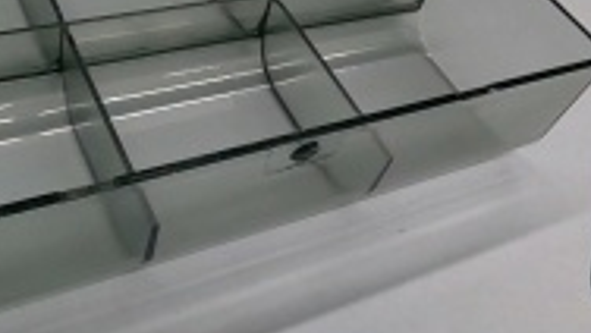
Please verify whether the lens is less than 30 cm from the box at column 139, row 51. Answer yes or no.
yes

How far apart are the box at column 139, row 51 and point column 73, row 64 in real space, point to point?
roughly 3.2 cm

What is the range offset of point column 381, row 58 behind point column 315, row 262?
Roughly 5.3 cm farther from the camera.

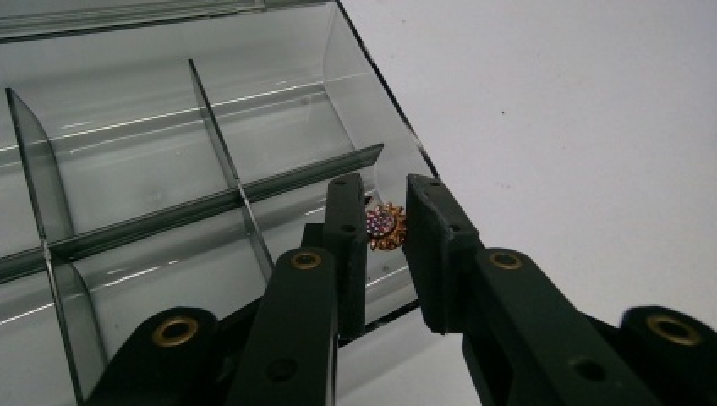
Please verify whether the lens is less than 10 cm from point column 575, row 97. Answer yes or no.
no

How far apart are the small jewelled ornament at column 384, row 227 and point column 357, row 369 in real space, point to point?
roughly 6.7 cm

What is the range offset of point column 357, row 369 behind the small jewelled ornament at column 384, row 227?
Roughly 3.5 cm farther from the camera.

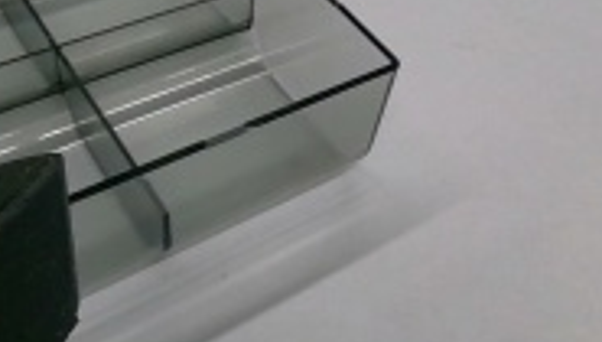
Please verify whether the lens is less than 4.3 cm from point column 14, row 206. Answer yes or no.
no

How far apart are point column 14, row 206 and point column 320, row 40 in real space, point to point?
roughly 12.4 cm

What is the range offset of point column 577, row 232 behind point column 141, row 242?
Roughly 4.2 cm farther from the camera.

